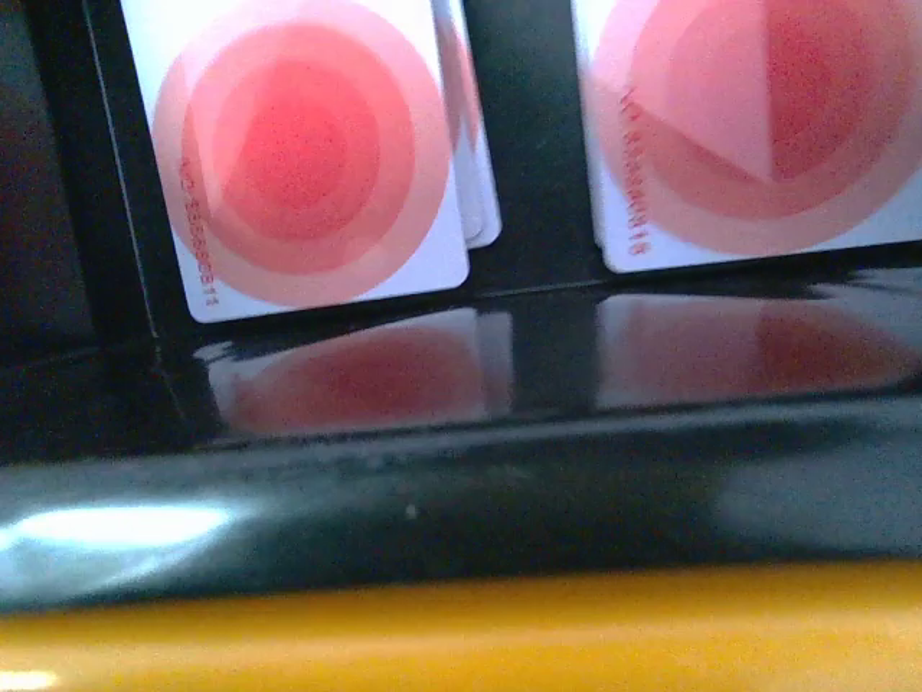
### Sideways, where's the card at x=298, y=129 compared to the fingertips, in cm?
3.0 centimetres to the left

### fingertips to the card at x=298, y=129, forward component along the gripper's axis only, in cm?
3.8 centimetres

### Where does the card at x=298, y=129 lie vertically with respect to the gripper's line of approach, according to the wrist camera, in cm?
6.2 centimetres up

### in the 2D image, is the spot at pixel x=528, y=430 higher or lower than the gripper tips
higher

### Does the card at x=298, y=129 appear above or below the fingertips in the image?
above

